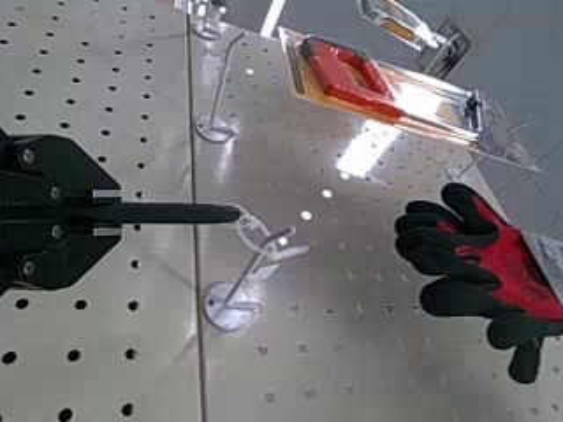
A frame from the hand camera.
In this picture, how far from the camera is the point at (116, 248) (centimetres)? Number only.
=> 24.5
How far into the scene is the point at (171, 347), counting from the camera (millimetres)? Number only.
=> 223
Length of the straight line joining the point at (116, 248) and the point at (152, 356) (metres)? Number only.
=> 0.073
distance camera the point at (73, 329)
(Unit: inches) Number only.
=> 8.1
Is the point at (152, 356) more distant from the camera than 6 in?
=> Yes.
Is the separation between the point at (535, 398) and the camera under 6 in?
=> No.
